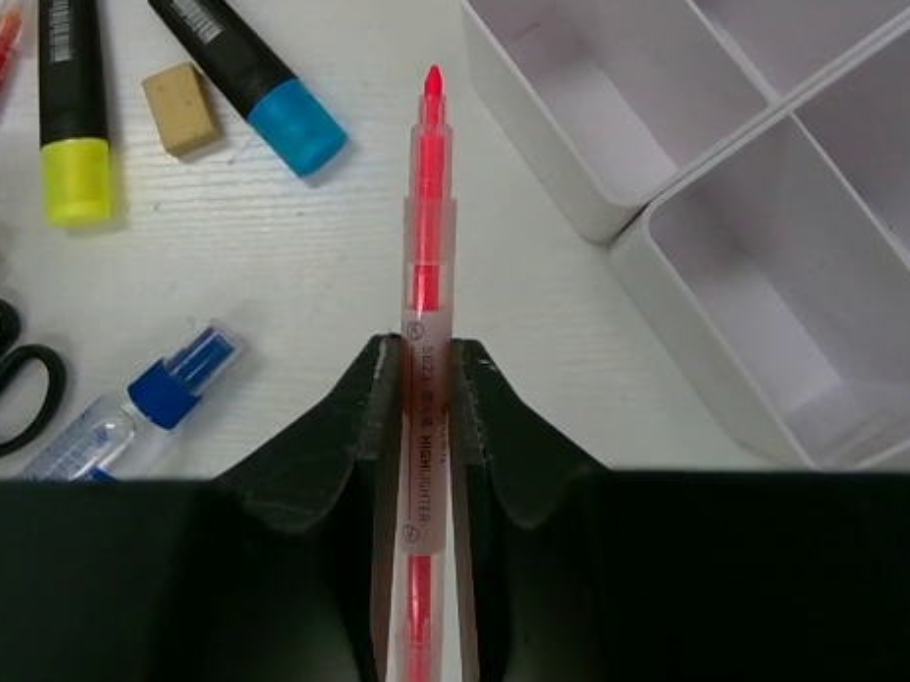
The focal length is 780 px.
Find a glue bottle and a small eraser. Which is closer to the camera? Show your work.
Glue bottle: at (122, 435), depth ≈ 27.6 cm
Small eraser: at (187, 126), depth ≈ 30.8 cm
Compare the depths: 27.6 < 30.8
Answer: glue bottle
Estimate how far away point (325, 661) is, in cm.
6.3
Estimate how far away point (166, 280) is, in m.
0.311
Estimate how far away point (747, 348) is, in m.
0.287
